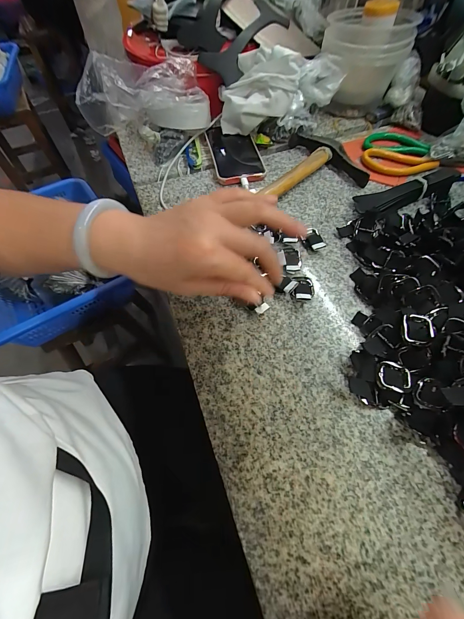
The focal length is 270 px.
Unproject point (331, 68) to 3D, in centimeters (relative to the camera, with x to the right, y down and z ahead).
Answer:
(15.4, -37.4, 42.7)

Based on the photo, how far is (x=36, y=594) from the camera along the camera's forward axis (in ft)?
0.578

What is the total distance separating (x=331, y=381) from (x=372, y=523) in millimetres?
107

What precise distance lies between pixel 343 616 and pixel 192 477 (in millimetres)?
295

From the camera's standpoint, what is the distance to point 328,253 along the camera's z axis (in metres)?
0.340

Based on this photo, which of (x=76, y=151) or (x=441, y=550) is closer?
(x=441, y=550)

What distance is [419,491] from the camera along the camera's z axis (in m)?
0.215

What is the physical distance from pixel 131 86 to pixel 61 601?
0.555 metres

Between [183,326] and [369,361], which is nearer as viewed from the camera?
[369,361]

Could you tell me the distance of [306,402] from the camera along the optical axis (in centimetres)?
25.0

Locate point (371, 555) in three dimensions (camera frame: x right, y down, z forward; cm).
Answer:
(10.0, 17.7, 19.6)

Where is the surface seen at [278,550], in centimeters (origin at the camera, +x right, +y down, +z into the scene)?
(3.3, 17.6, 19.9)

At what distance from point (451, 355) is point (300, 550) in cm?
19.8

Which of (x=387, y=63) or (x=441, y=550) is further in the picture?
(x=387, y=63)

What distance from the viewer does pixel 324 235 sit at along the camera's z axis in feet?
1.159

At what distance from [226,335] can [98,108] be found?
1.394 ft

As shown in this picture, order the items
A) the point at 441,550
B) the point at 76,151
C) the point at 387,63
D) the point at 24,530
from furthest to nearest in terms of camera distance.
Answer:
the point at 76,151
the point at 387,63
the point at 441,550
the point at 24,530

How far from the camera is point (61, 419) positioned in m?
0.273

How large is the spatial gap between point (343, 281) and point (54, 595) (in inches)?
14.23

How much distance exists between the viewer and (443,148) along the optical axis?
0.402m

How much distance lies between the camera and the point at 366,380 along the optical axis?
0.247 m

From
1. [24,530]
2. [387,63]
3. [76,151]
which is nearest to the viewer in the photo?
[24,530]

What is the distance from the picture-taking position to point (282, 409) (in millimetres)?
248
